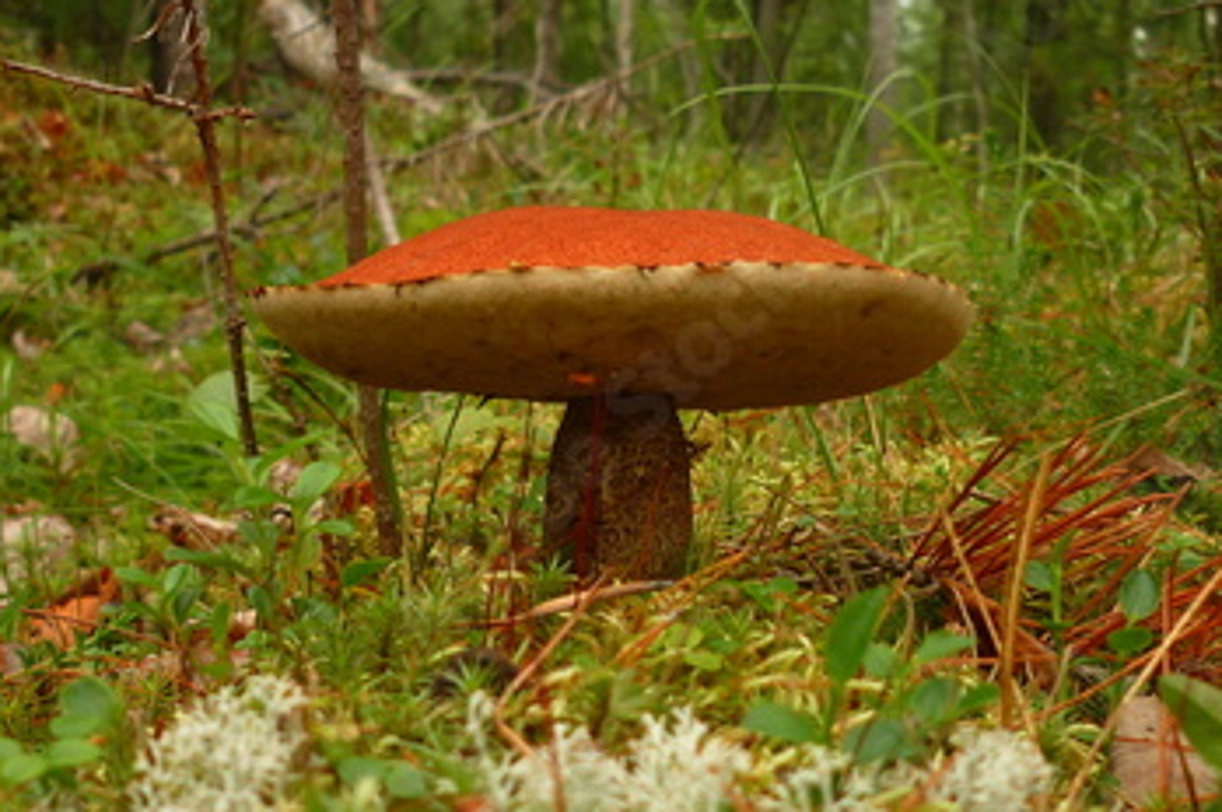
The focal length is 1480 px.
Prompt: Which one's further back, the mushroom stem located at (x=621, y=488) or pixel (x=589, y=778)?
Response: mushroom stem located at (x=621, y=488)

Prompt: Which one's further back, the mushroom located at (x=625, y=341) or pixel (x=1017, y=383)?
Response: pixel (x=1017, y=383)

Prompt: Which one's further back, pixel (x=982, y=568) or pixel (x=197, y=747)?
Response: pixel (x=982, y=568)

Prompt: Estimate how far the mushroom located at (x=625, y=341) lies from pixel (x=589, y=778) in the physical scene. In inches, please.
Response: 3.5

